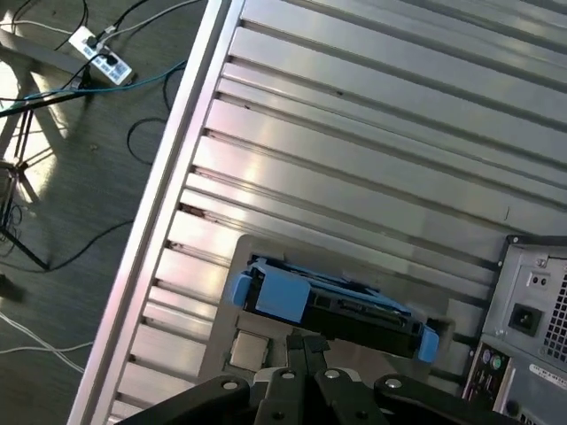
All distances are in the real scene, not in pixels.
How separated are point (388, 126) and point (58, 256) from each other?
3.982 ft

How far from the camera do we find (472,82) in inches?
14.29

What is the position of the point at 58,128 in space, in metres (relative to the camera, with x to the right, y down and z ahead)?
(-0.765, -0.300, 1.191)

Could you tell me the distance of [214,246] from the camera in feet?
1.165

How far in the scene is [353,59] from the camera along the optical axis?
1.210 feet

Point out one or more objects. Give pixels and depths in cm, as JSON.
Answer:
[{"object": "ribbed bench", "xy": [381, 124], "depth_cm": 36.2}, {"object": "square processor chip", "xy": [250, 351], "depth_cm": 33.3}, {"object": "disk", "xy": [332, 306], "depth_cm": 19.9}]

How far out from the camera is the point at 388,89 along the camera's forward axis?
0.363m

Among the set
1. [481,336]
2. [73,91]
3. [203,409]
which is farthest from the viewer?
[73,91]

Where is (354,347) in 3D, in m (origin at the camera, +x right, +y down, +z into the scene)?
(0.072, 0.128, 0.342)

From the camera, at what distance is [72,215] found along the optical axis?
118.6 centimetres

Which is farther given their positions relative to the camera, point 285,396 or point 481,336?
point 481,336

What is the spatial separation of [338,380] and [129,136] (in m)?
1.257

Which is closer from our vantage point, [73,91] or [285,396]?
[285,396]

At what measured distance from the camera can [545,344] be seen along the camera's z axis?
28.7cm

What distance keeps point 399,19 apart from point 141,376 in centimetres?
45.2

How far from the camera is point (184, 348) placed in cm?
35.1

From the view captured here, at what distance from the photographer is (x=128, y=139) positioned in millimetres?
1199

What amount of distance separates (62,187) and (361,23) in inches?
46.19
